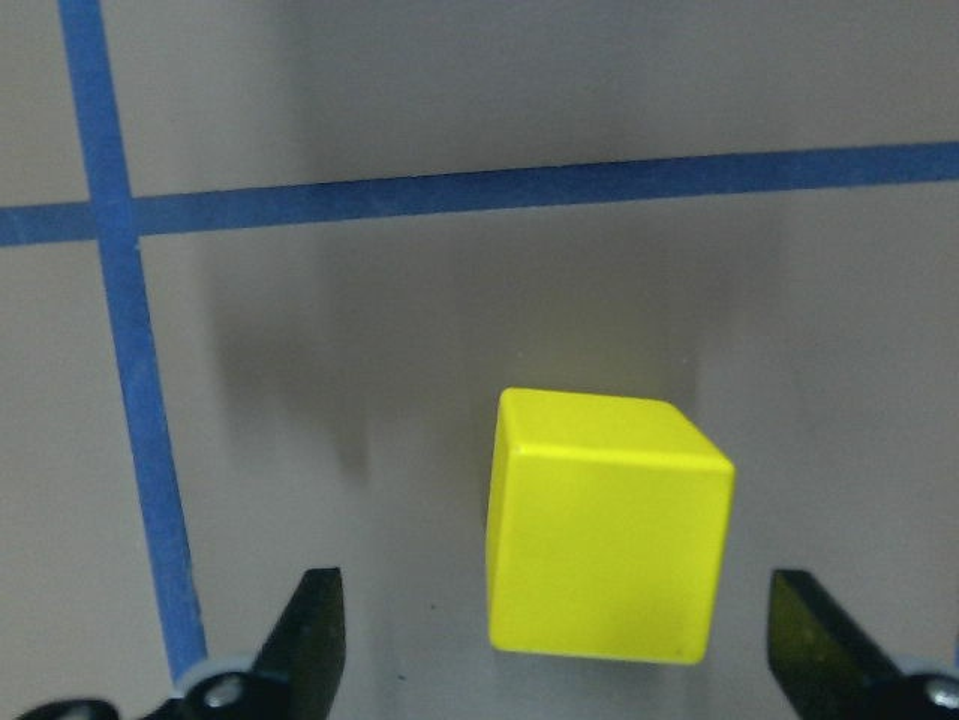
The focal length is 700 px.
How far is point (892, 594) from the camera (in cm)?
21.1
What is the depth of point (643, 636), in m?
0.157
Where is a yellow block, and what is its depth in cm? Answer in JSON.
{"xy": [607, 525], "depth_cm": 15.2}
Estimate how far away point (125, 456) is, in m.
0.197
